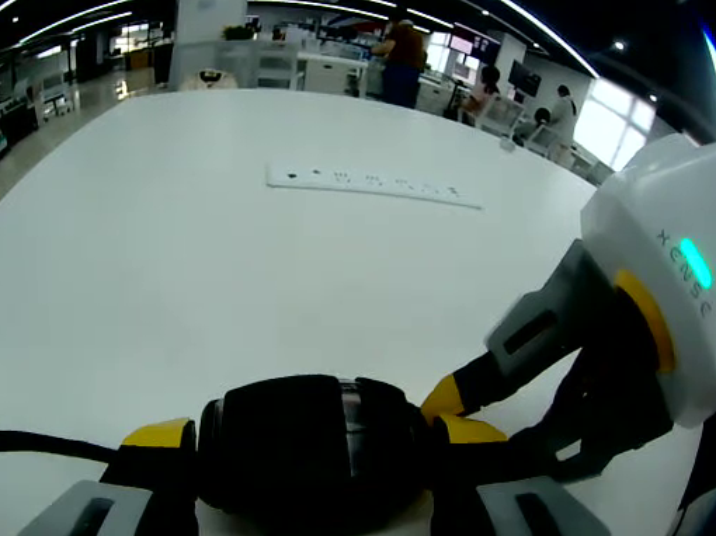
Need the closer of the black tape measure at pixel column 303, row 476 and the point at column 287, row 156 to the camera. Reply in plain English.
In the comparison between the black tape measure at pixel column 303, row 476 and the point at column 287, row 156, the closer to the camera is the black tape measure at pixel column 303, row 476.
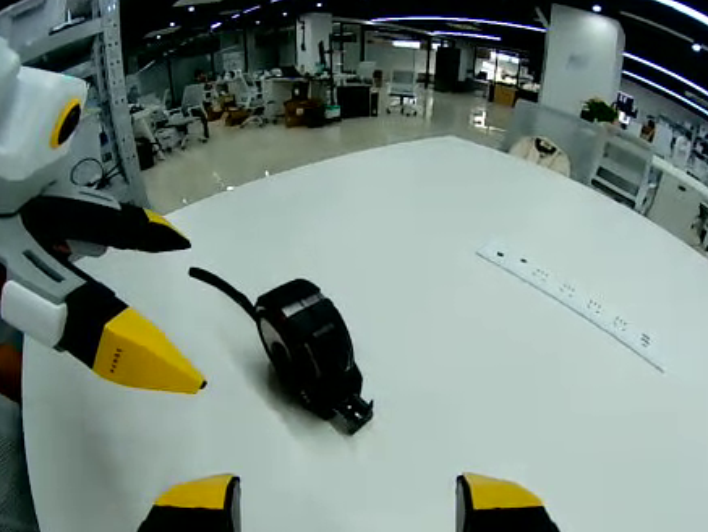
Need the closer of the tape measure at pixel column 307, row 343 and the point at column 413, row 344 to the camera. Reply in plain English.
In the comparison between the tape measure at pixel column 307, row 343 and the point at column 413, row 344, the closer to the camera is the tape measure at pixel column 307, row 343.
